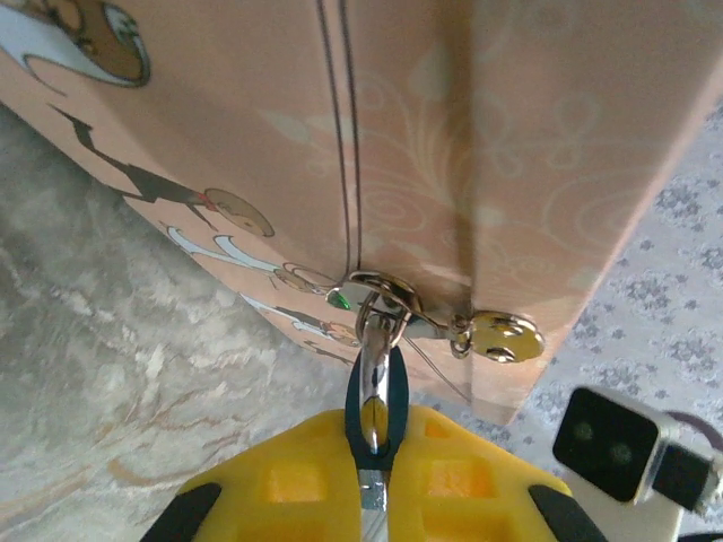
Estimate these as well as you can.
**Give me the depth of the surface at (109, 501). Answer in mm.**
Approx. 118 millimeters.

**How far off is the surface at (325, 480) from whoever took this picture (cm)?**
Approx. 6.9 centimeters.

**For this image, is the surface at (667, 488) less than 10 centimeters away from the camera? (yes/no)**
No.

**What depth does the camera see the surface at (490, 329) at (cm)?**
Approx. 7.4 centimeters.

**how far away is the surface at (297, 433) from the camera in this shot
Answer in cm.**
Approx. 7.9 centimeters.

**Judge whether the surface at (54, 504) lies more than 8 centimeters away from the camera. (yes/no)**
Yes.

